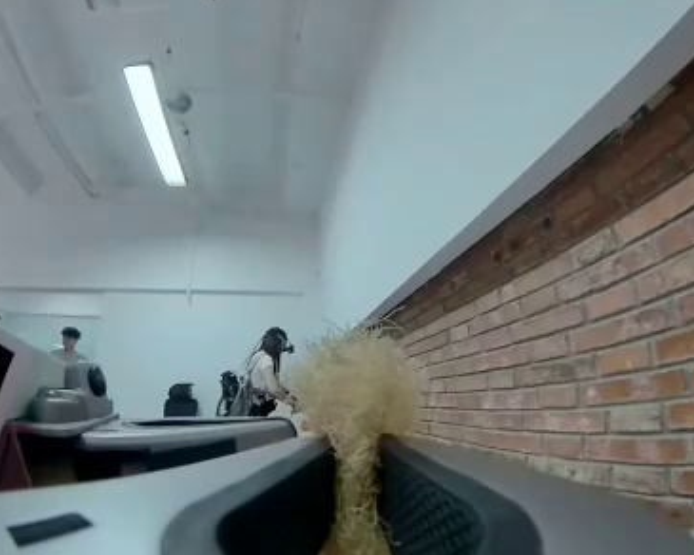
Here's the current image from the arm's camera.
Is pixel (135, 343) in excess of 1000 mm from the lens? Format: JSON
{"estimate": true}
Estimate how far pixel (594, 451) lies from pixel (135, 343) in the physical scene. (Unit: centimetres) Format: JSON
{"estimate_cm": 342.2}
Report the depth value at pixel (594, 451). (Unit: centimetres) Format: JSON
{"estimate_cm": 41.6}
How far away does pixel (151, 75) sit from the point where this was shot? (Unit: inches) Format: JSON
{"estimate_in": 56.7}
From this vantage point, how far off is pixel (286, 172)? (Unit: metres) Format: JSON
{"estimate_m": 2.764}
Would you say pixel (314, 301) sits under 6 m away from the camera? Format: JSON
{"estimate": true}
